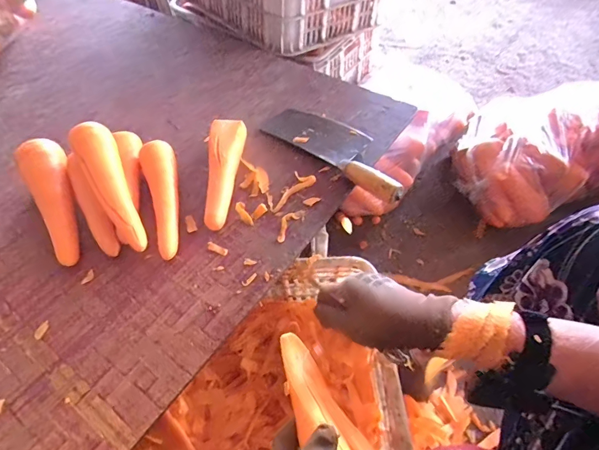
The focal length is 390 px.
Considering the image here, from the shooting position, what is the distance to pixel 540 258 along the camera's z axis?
45.8 centimetres

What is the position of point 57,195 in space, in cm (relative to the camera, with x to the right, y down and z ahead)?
(-33.4, -4.1, 53.7)

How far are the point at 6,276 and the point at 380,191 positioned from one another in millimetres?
505

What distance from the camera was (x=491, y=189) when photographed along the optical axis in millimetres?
844

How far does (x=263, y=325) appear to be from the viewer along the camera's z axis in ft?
2.111

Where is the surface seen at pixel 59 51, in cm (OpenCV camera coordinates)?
(-51.2, -37.0, 82.7)

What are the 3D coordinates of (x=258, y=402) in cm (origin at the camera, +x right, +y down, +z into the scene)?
(-6.2, 26.9, 58.9)

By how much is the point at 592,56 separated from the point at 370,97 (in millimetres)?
1079

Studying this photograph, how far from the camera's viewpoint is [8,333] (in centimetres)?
45.9

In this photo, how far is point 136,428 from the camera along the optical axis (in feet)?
1.289

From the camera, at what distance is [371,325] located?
0.372m

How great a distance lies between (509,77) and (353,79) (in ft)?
1.812

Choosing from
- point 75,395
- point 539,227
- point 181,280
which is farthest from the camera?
point 539,227

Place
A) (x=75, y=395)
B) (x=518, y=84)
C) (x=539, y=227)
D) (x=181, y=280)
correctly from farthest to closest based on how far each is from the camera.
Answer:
1. (x=518, y=84)
2. (x=539, y=227)
3. (x=181, y=280)
4. (x=75, y=395)

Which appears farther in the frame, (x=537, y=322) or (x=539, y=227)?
(x=539, y=227)

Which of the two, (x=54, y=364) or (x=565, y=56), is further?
(x=565, y=56)

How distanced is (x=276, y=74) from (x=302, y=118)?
0.144 metres

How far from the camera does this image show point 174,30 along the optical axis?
2.758 ft

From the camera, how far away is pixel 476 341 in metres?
0.335

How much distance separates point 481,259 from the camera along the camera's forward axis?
2.834 feet

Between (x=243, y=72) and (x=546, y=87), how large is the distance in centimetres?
105.1

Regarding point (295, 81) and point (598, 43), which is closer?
point (295, 81)

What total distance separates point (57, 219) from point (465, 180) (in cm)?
82.4
